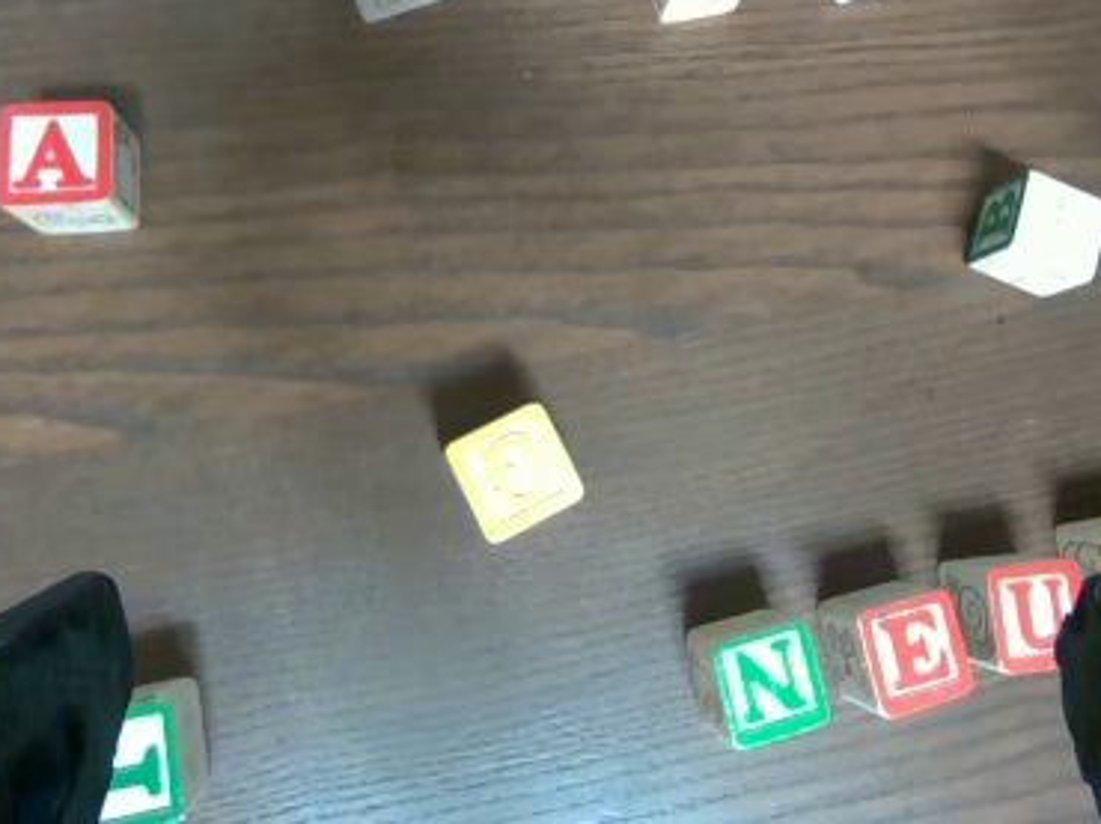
Prompt: Which direction, right or left, would you tug the pale cube near column 1045, row 218 to get it nearer the middle of the image?
Response: left

Prompt: Is it true or false that the pale cube near column 1045, row 218 lies on the side of the yellow-faced cube near column 516, row 477 opposite the right?
Response: false

